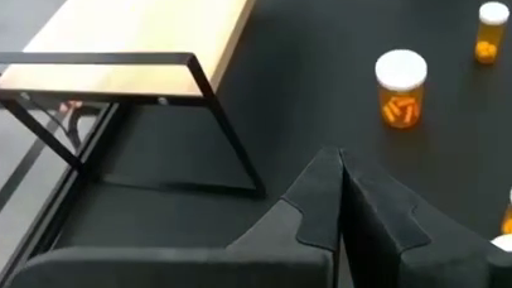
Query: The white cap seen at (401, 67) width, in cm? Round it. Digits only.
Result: 5
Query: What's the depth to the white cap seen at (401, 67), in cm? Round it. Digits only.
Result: 37
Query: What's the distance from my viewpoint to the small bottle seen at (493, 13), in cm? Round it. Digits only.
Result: 40
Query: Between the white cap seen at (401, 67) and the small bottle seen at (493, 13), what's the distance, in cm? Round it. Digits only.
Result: 12
